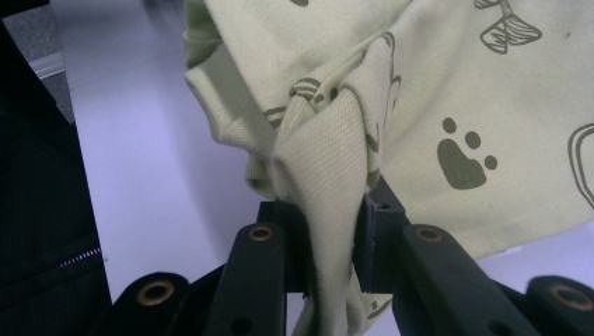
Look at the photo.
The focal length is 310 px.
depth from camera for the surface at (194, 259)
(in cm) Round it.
19 cm
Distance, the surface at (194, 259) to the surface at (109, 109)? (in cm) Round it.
14 cm
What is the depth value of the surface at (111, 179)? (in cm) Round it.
22 cm
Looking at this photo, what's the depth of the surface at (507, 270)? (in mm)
188 mm
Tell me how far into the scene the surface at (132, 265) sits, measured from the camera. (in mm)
193 mm
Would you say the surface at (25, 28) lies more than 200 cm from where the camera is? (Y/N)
N
